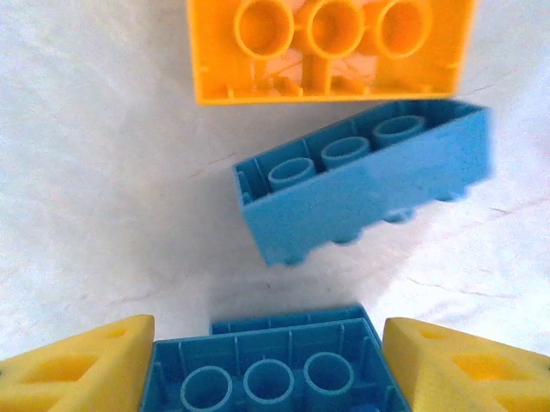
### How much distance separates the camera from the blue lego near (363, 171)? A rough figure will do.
around 8 centimeters

